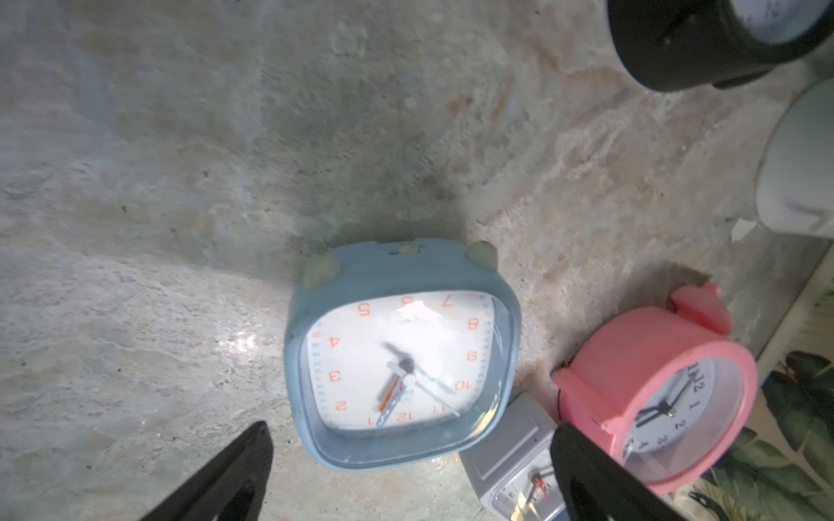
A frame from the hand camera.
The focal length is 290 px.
In an unmirrored copy of the camera image, which side of the pink round alarm clock at 621,398 would the light blue alarm clock at 404,328 appear on: right or left?
left

Suppose the pink round alarm clock at 621,398 and the light blue alarm clock at 404,328 trade spots. Would the pink round alarm clock at 621,398 then be the one farther left in the image?
yes

